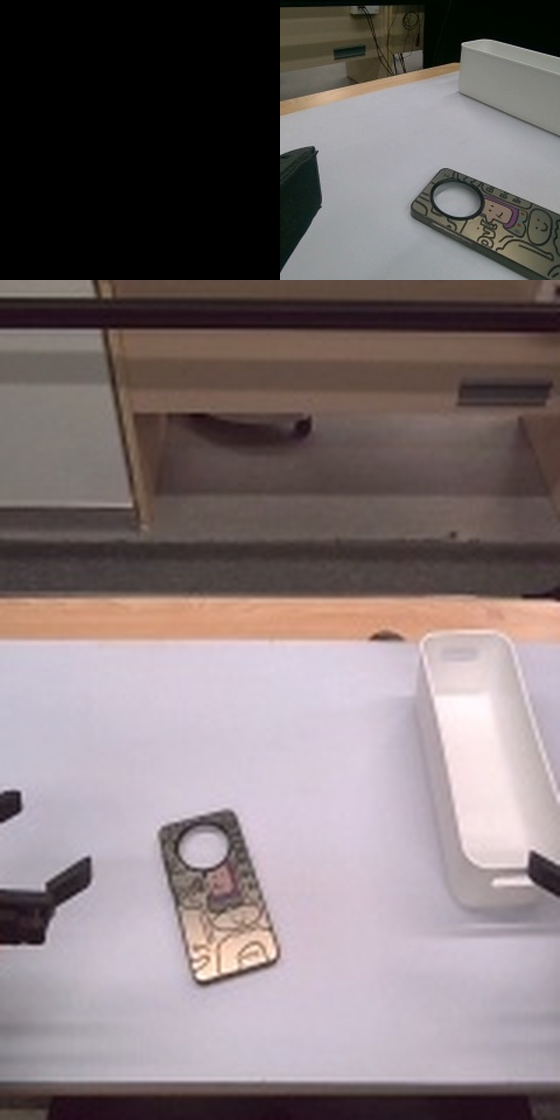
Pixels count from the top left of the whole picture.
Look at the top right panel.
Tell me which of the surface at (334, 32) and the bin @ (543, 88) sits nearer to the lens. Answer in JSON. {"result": "bin @ (543, 88)"}
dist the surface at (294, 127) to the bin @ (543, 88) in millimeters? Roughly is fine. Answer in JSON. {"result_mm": 374}
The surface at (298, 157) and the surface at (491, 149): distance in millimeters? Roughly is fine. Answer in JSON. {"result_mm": 311}
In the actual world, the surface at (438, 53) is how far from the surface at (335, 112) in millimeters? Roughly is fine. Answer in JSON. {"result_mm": 1207}
